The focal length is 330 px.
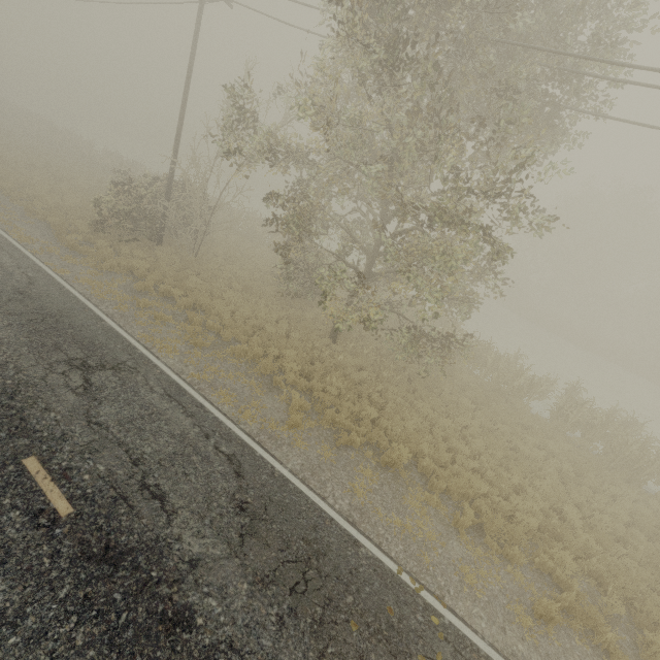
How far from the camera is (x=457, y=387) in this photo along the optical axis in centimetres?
1495

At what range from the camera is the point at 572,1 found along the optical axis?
7.77 m

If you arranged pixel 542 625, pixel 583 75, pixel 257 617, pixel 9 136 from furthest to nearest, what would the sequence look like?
pixel 9 136
pixel 583 75
pixel 542 625
pixel 257 617

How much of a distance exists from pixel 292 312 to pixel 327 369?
4312 millimetres

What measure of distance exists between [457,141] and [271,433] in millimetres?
8998

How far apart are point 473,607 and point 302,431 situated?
214 inches

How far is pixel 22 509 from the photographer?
5.41 meters

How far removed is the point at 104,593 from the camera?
4.86m

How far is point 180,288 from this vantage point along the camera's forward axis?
47.9ft

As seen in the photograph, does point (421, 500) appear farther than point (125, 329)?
No

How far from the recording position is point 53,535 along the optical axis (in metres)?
5.25

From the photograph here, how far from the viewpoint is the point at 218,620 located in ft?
16.5

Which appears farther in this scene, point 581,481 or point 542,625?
point 581,481

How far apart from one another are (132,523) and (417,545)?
5.97 meters

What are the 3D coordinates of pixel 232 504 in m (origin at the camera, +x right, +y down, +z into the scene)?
(-1.98, 3.56, 6.72)

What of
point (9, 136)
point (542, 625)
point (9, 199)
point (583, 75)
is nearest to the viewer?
point (542, 625)

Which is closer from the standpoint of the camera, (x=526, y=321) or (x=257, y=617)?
(x=257, y=617)

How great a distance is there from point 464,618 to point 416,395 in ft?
25.0

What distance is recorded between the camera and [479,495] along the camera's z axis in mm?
9555

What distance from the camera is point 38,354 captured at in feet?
27.7

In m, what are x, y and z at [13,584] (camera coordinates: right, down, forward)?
(-4.43, 3.57, 4.63)
